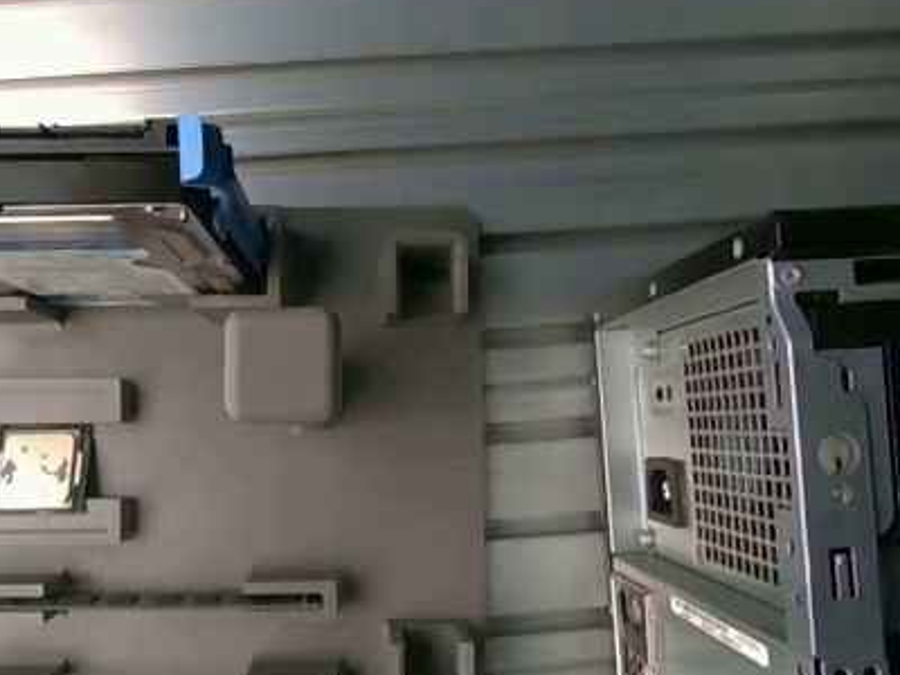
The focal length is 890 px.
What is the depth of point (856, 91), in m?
0.381
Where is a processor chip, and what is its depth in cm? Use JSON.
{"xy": [39, 478], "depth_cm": 34.6}
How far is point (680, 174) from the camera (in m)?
0.377
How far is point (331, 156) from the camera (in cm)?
37.3
